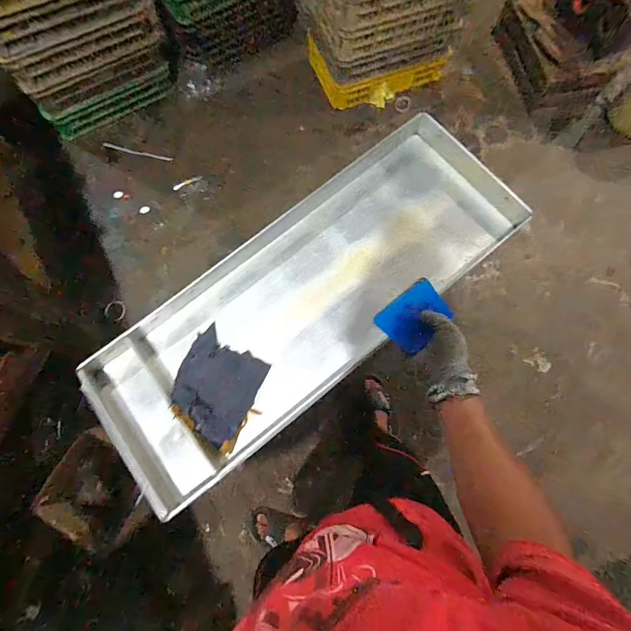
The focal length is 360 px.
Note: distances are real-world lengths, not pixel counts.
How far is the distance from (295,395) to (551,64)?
2180 millimetres

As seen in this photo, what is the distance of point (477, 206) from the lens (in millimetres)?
862

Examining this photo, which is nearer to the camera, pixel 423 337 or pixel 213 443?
pixel 423 337

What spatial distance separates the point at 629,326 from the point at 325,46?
191.4 centimetres

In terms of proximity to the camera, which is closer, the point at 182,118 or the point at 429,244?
the point at 429,244

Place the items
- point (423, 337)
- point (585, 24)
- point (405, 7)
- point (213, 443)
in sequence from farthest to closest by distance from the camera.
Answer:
point (585, 24), point (405, 7), point (213, 443), point (423, 337)

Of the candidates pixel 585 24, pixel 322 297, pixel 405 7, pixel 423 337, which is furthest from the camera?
pixel 585 24

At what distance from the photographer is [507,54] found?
1996mm

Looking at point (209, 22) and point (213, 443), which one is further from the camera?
point (209, 22)

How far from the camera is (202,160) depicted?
1925 mm

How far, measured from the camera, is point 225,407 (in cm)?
74.7

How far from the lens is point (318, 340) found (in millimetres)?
782

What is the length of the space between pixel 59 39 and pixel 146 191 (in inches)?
25.10

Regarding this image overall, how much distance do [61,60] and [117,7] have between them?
0.32 m

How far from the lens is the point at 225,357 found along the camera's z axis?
30.46 inches

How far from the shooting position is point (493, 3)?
1974 mm

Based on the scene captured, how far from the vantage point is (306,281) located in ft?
2.66

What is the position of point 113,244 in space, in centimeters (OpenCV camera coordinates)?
(-92.9, -32.3, 159.6)

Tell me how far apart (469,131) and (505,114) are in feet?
0.63

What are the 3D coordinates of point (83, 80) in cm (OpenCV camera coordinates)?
(-102.9, -103.8, 152.3)

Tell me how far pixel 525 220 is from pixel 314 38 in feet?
4.92

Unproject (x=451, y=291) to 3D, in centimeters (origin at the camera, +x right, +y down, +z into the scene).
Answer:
(63.6, -11.3, 170.5)

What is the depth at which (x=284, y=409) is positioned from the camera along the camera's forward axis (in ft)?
2.49
